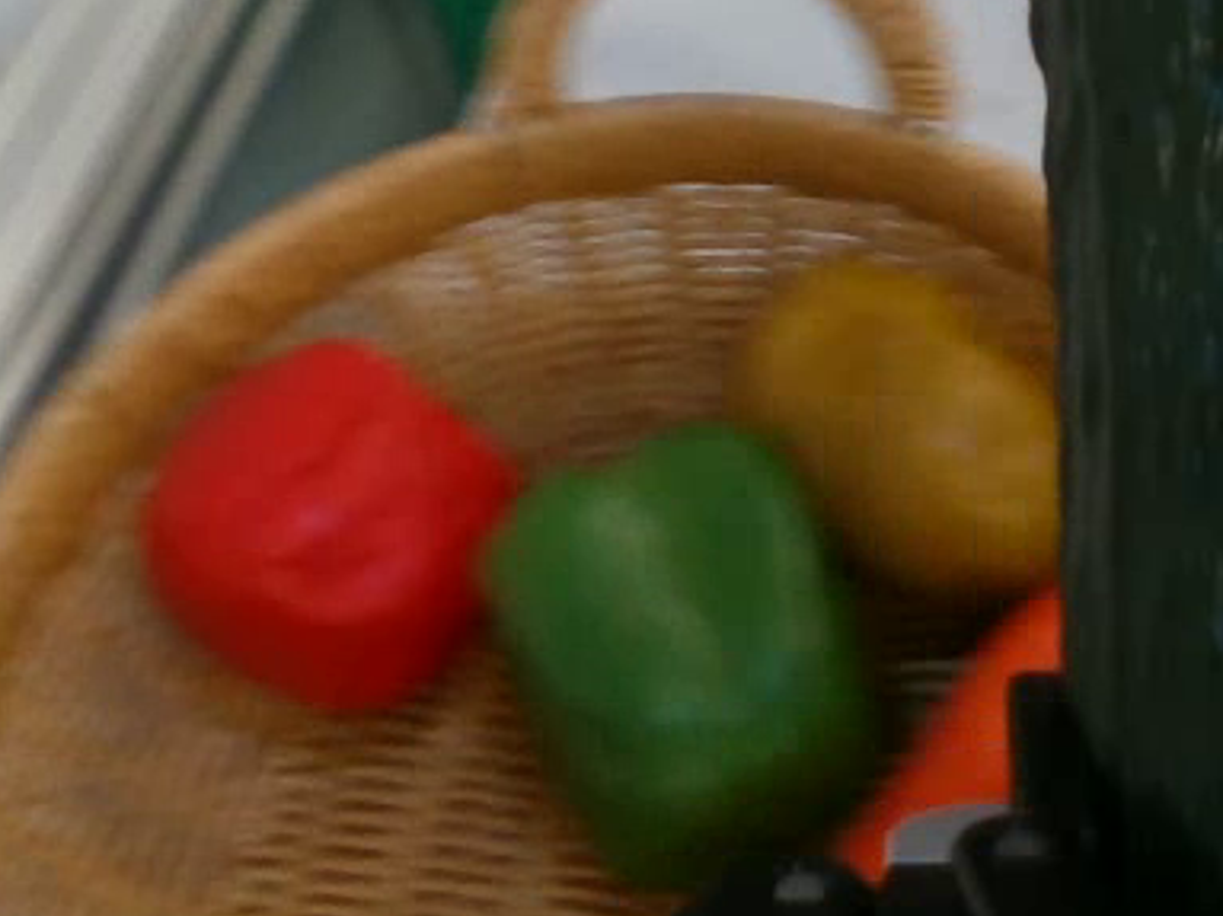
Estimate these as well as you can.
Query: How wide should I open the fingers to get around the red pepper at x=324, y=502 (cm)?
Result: 7.2 cm
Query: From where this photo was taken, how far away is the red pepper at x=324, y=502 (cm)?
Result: 39.1 cm
